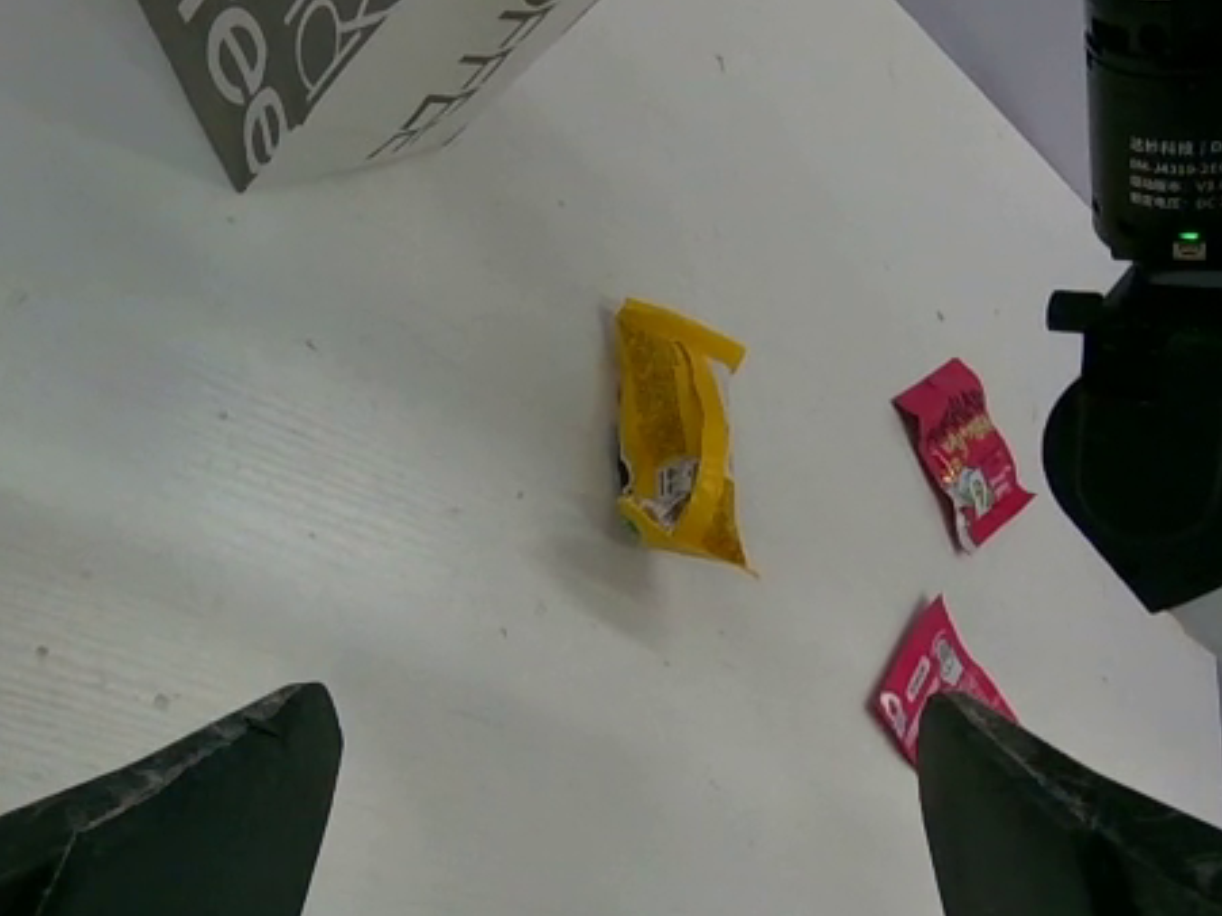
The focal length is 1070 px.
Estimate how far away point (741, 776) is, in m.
0.46
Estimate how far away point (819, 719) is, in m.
0.51
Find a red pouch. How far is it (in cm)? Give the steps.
Location: (965, 456)
Opposite edges: (931, 377), (1000, 527)
Apparent size = √((1000 - 931)² + (527 - 377)²) = 165 px
Actual size ≈ 10.0 cm
Depth = focal length · actual size / apparent size = 1070 · 10.0 / 165 = 64.8 cm
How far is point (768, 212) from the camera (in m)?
0.56
